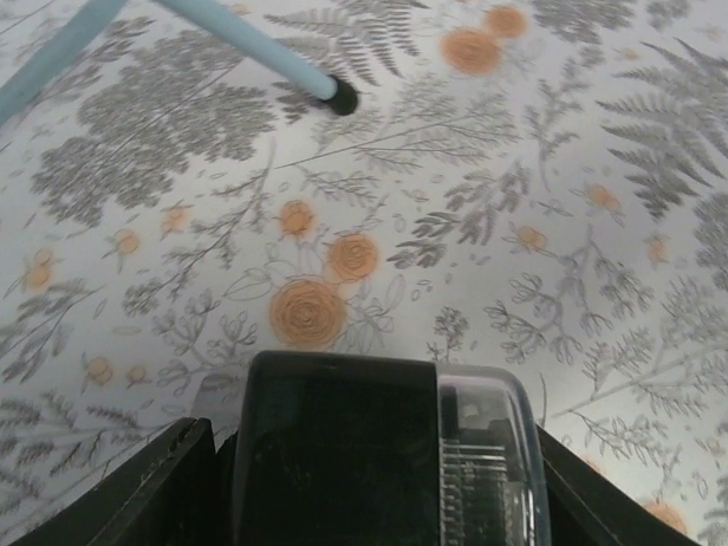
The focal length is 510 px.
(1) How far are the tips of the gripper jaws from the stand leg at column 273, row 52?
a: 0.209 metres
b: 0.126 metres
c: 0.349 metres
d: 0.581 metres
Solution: a
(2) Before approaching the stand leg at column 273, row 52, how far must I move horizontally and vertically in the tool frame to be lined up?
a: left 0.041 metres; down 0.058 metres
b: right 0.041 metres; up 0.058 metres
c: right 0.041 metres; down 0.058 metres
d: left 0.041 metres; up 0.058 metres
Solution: d
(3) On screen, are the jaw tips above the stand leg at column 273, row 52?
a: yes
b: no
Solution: b
